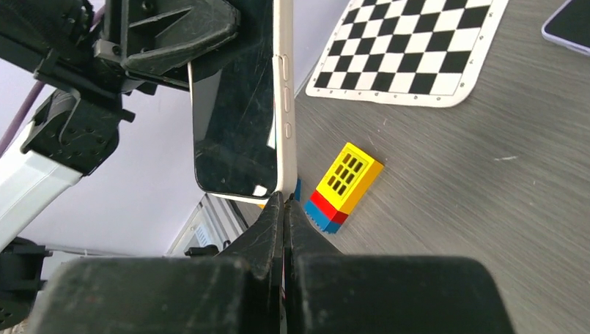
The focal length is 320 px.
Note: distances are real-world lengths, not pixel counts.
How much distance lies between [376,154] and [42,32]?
0.436 m

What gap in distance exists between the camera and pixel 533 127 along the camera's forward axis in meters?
0.377

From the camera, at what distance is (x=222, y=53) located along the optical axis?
165 millimetres

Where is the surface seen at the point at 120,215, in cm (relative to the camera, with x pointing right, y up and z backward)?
(-41.9, -11.7, -75.0)

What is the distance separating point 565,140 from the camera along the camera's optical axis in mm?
352

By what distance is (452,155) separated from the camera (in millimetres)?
431

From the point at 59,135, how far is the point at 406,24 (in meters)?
0.541

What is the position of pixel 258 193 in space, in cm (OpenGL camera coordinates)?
(-1.8, -1.3, -15.4)

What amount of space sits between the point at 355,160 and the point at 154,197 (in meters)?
0.523

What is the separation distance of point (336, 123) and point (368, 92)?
80 millimetres

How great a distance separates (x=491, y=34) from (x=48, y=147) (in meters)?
0.551

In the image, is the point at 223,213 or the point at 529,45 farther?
the point at 223,213

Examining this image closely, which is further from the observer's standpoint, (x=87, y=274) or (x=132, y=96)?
(x=132, y=96)

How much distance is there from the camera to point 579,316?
11.88 inches

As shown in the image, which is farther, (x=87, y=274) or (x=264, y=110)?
(x=264, y=110)

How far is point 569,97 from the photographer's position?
1.187 ft

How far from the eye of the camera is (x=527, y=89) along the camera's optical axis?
1.292 ft

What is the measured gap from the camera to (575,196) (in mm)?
331

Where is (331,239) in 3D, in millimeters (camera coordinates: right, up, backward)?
(60, -119, -523)

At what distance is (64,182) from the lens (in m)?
0.298

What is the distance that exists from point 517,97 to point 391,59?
217 mm

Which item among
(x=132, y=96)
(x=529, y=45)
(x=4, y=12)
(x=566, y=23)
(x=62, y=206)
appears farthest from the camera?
(x=62, y=206)

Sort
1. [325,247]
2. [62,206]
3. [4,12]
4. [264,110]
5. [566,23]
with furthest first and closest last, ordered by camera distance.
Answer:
[62,206] > [566,23] > [4,12] > [264,110] > [325,247]
